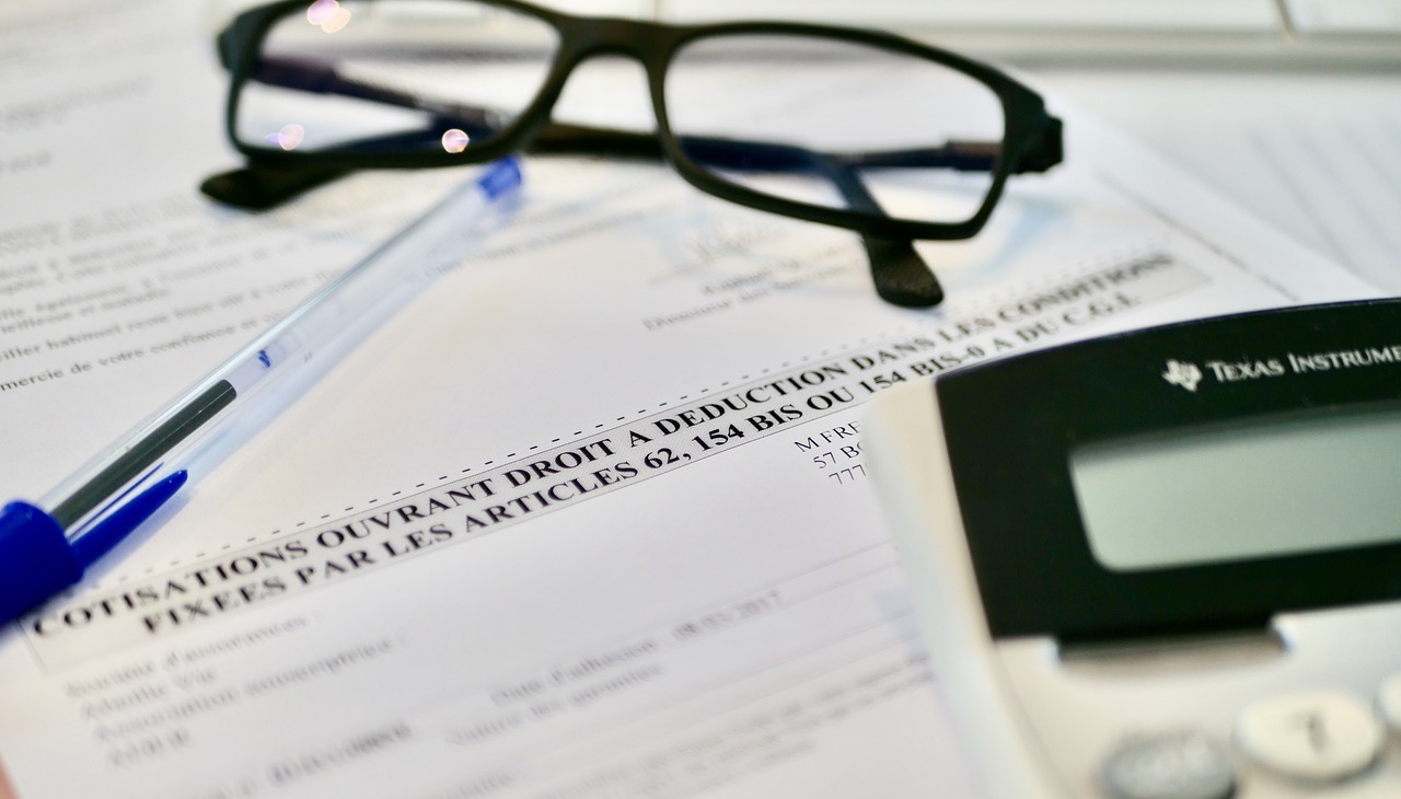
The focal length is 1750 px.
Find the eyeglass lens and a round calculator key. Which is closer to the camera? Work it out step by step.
Eyeglass lens: pixel (836, 124), depth ≈ 28.4 cm
Round calculator key: pixel (1311, 734), depth ≈ 17.2 cm
Comparison: 17.2 < 28.4
Answer: round calculator key
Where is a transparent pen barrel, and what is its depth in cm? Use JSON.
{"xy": [288, 354], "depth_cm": 22.5}
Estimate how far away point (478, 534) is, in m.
0.202
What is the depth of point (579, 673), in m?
0.188
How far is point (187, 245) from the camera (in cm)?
25.3
